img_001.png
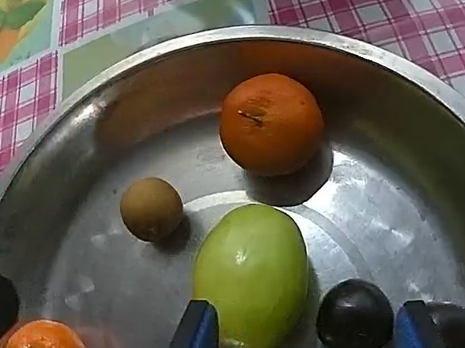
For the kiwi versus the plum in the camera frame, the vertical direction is up.
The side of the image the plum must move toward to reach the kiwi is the left.
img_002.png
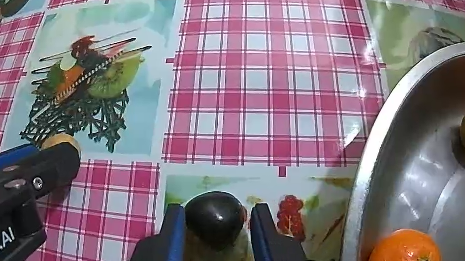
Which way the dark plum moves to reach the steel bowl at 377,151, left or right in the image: right.
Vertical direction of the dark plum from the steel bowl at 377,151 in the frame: down
